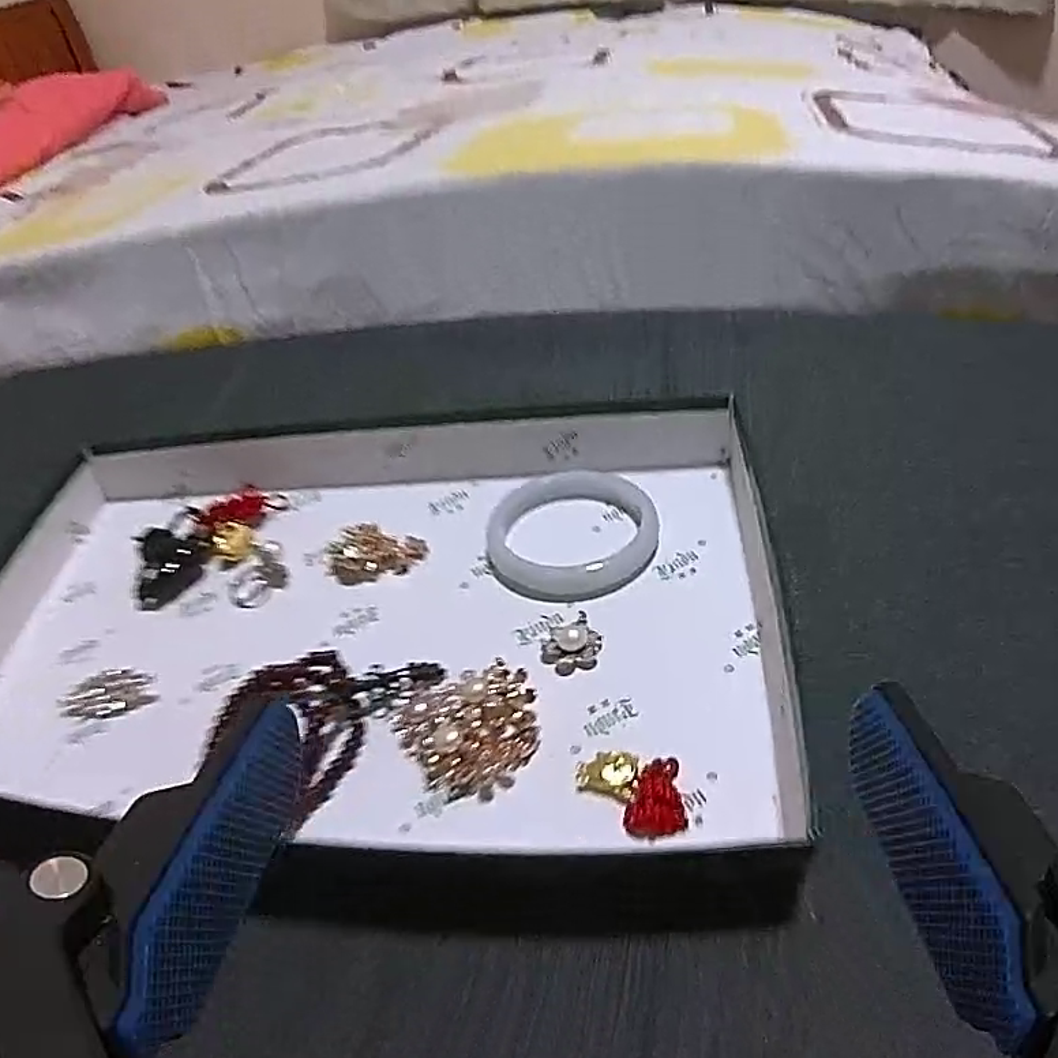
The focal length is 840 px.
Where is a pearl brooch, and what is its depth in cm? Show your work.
Pixel: (471, 732)
Edge pixels: (405, 755), (536, 717)
Apparent span = sqrt((536 - 405)^2 + (755 - 717)^2) = 136 px
True span ≈ 4.5 cm
Distance from the camera = focal length * true span / apparent span = 840 * 4.5 / 136 = 27.8 cm
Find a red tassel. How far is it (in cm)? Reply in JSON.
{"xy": [641, 787], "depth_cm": 23.3}
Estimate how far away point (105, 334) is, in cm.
62.4
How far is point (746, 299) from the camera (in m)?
0.537
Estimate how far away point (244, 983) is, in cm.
19.5
